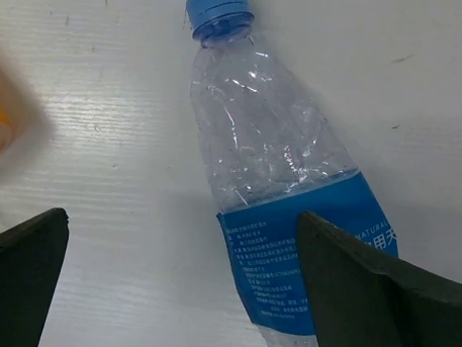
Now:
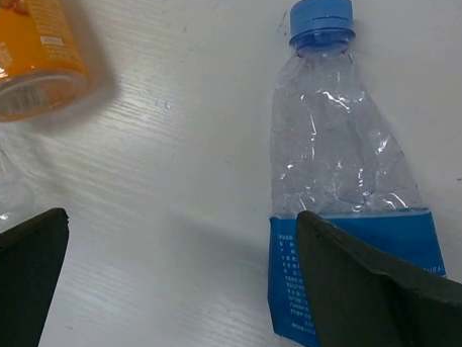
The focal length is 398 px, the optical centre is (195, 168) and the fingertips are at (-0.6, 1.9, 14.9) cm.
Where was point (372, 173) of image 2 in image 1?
[298, 148]
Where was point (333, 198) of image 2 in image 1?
[267, 182]
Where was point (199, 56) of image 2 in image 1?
[114, 71]
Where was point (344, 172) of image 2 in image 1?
[271, 154]
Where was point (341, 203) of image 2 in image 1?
[275, 185]
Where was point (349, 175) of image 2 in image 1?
[276, 156]
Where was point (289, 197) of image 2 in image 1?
[226, 191]
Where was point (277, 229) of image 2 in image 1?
[223, 224]
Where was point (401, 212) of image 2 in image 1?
[334, 179]
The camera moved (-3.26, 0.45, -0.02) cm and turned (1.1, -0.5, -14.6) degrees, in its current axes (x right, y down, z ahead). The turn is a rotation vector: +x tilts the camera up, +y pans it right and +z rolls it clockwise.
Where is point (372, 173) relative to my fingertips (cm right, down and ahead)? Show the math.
Same point in image 1: (298, 148)
Lens distortion: small
Without the rotation = (298, 148) rotated by (-1.1, 0.5, 14.6) degrees = (302, 183)
Disparity in x = 302 − 372 = -70 px
Pixels from centre = 302 − 195 = 107 px
Depth = (focal length × move right − pixels from centre × move ahead) / disparity = (398 × (-3.26) − 107 × (-0.02)) / (-70) = (-1297.48 − (-2.14)) / (-70) = -1295.34 / (-70) = 18.5 cm
Right of the camera = (x − centre x) × depth / focal length = (372 − 195) × 18.5 / 398 = 8.2 cm
Down from the camera = (y − centre y) × depth / focal length = (173 − 168) × 18.5 / 398 = 0.2 cm
Offset = (right, down, depth) − fingertips = (8.2, 0.2, 18.5) − (-0.6, 1.9, 14.9) = (8.8, -1.7, 3.6) cm
Is that point where the fingertips would close? no
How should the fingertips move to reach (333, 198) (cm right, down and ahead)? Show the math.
Same point in image 1: (267, 182)
Lens distortion: small
Without the rotation = (267, 182) rotated by (-1.1, 0.5, 14.6) degrees = (264, 208)
Disparity in x = 264 − 333 = -69 px
Pixels from centre = 264 − 195 = 69 px
Depth = (focal length × move right − pixels from centre × move ahead) / disparity = (398 × (-3.26) − 69 × (-0.02)) / (-69) = (-1297.48 − (-1.38)) / (-69) = -1296.1 / (-69) = 18.8 cm
Right of the camera = (x − centre x) × depth / focal length = (333 − 195) × 18.8 / 398 = 6.5 cm
Down from the camera = (y − centre y) × depth / focal length = (198 − 168) × 18.8 / 398 = 1.4 cm
Offset = (right, down, depth) − fingertips = (6.5, 1.4, 18.8) − (-0.6, 1.9, 14.9) = (7.1, -0.5, 3.9) cm
Is that point where the fingertips would close? no
